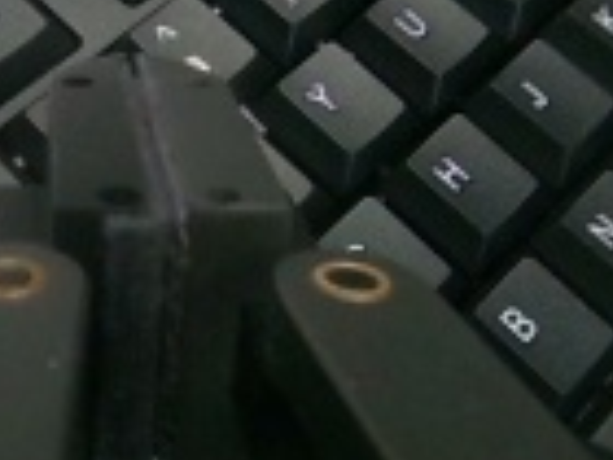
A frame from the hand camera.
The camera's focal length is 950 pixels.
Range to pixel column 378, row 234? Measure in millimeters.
About 126 millimeters from the camera.
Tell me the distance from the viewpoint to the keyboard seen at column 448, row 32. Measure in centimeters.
Depth: 14.3 centimeters.
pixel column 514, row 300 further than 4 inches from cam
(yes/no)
yes
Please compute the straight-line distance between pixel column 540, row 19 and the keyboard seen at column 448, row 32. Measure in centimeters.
That's roughly 1.8 centimeters.
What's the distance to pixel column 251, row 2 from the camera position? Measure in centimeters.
Its depth is about 13.8 centimeters.
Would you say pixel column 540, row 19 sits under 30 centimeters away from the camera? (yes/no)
yes
